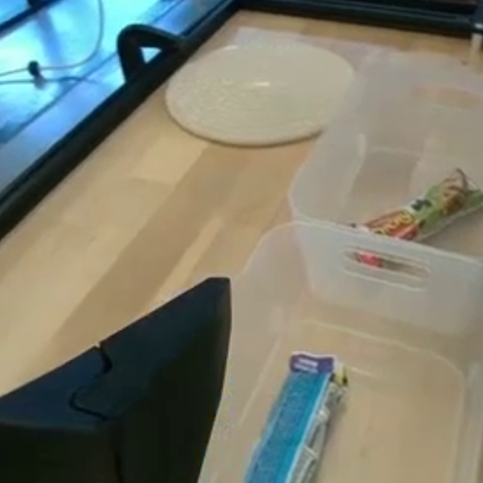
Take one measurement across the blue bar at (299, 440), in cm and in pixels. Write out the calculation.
Actual span ≈ 3.3 cm
Edge pixels: (264, 427), (322, 449)
Apparent span = √((322 − 264)² + (449 − 427)²) = 62 px
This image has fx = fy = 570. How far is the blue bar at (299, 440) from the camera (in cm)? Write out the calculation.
Depth = focal length × actual span / apparent span = 570 × 3.3 / 62 = 30.3 cm
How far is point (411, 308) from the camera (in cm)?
35.7
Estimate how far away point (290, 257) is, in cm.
36.2
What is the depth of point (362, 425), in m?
0.329
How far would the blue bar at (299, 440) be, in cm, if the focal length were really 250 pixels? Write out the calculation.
Depth = focal length × actual span / apparent span = 250 × 3.3 / 62 = 13.3 cm
